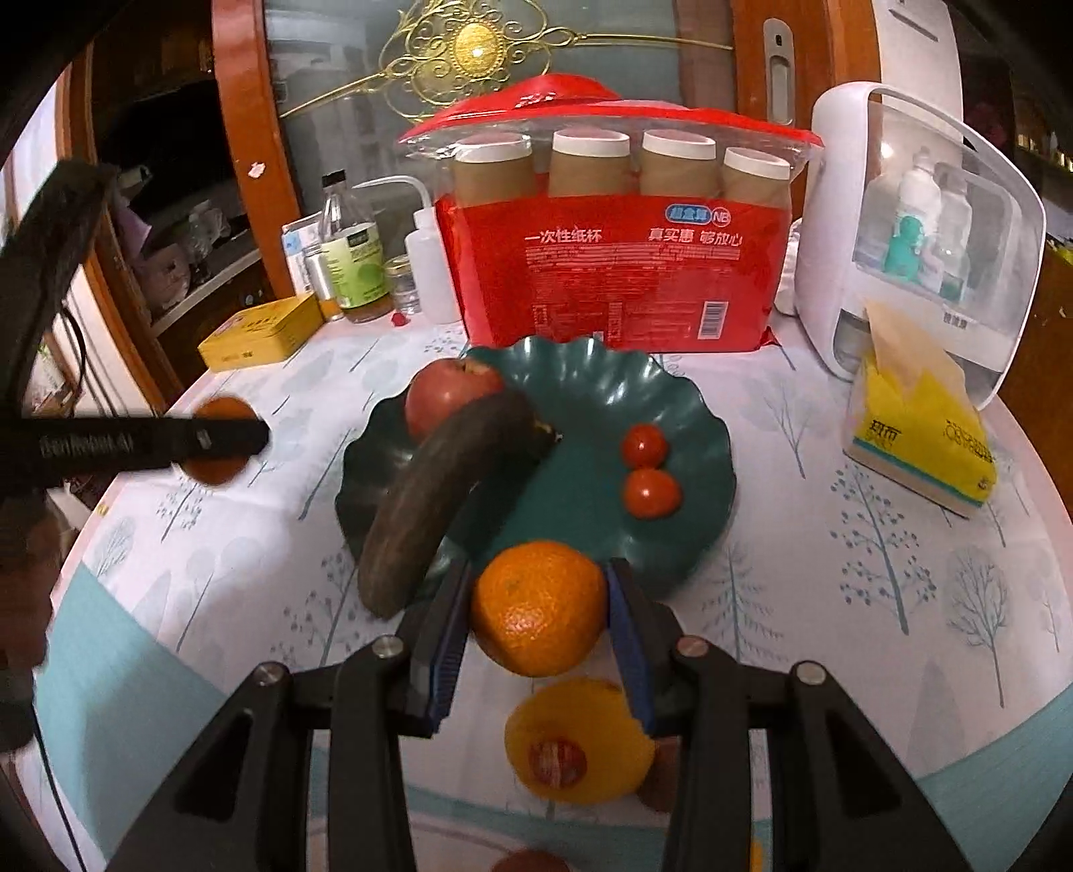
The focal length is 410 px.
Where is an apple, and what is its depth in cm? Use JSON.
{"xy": [445, 396], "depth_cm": 23.4}
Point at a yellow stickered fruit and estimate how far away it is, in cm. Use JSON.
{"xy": [579, 742], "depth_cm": 10.9}
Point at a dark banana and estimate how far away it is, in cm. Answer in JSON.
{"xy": [442, 496], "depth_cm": 18.2}
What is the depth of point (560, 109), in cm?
20.8
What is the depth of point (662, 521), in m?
0.219
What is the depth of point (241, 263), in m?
1.098
